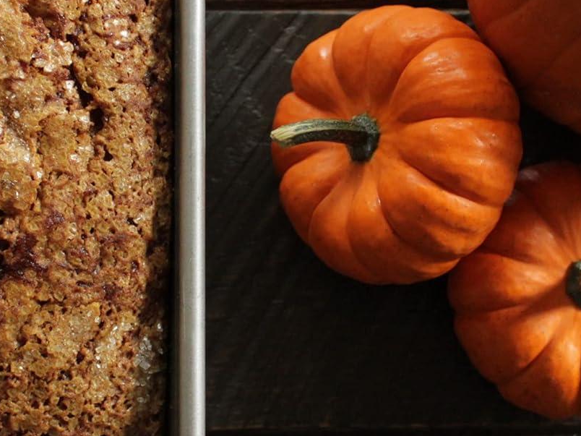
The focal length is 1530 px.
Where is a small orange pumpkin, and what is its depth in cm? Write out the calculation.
Position in the image: (396, 144)
Edges: (374, 281), (418, 7)
Apparent span = √((418 − 374)² + (281 − 7)²) = 278 px
Real span ≈ 8.0 cm
Distance from the camera = focal length × real span / apparent span = 1530 × 8.0 / 278 = 44.0 cm
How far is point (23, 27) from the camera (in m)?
0.408
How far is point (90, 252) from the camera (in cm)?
41.6
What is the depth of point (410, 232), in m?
0.436
